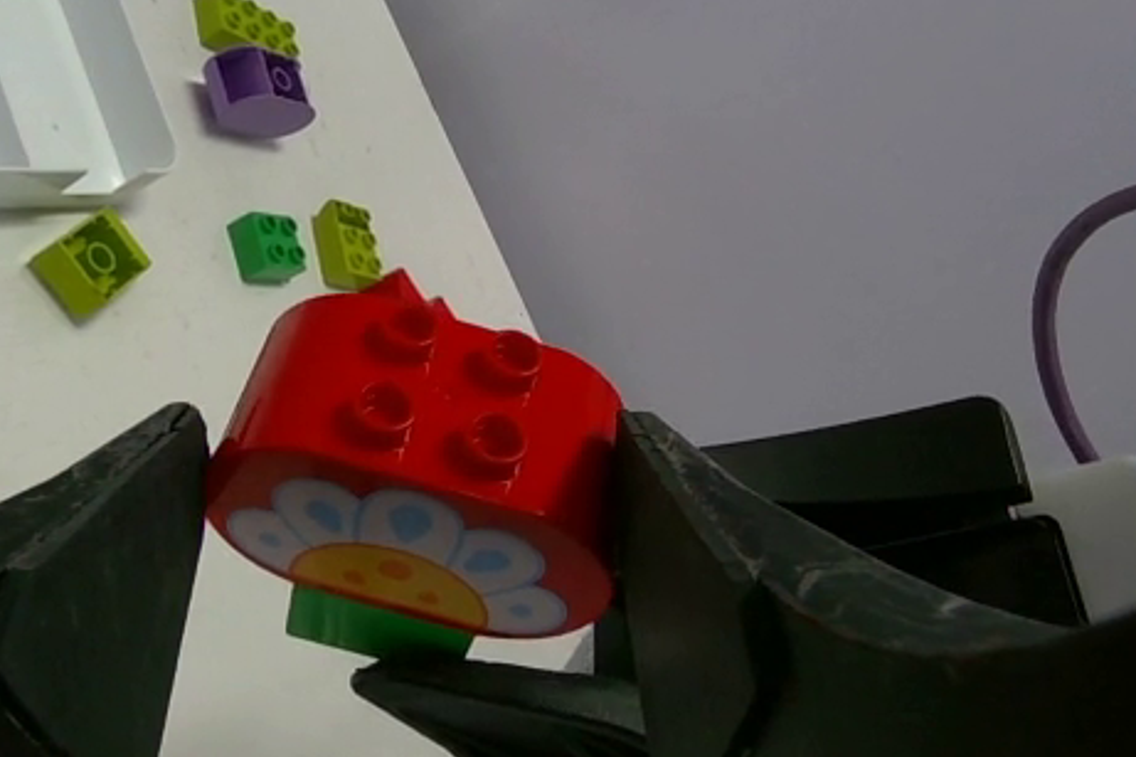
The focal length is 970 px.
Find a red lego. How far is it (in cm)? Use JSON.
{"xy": [410, 462], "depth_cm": 13.0}
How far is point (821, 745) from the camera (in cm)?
6.6
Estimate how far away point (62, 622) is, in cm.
9.3
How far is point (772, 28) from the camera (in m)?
0.71
